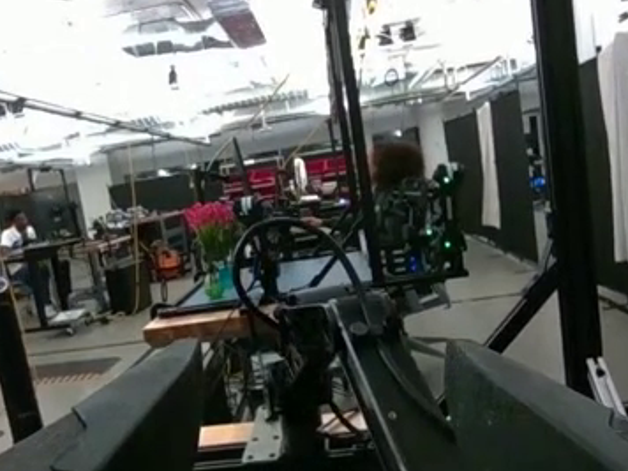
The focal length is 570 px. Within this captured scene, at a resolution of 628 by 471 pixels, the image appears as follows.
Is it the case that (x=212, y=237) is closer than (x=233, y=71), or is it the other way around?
(x=212, y=237)

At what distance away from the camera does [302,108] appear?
542.5cm

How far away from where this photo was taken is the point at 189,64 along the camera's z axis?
532.1 centimetres

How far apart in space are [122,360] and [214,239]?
2.47 m

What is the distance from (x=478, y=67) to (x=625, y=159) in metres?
2.17

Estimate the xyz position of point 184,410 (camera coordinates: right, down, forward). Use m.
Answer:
(-0.020, 0.027, 0.086)

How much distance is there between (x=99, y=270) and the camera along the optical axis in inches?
220.11

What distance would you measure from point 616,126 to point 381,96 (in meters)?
2.29

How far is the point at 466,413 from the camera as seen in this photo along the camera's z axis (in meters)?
0.10

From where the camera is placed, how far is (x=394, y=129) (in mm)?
5466

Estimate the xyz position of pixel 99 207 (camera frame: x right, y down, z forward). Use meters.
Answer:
(-2.119, -0.277, 5.542)

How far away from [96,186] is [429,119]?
3.26 metres

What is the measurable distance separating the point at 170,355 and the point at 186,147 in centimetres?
566.2

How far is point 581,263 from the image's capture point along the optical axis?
0.69 metres

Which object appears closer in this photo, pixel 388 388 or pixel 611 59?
pixel 388 388

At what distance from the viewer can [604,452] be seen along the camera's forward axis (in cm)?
6.5

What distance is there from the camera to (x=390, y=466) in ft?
1.15

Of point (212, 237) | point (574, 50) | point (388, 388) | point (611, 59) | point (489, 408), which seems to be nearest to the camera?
point (489, 408)

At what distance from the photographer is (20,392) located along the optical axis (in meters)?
2.55

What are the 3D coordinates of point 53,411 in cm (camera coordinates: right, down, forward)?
(-159.6, 108.1, 334.2)

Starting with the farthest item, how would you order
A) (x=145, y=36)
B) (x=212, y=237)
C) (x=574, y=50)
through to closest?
(x=145, y=36) > (x=212, y=237) > (x=574, y=50)

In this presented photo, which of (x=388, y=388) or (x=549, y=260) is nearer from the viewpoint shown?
(x=388, y=388)

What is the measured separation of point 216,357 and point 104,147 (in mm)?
3934
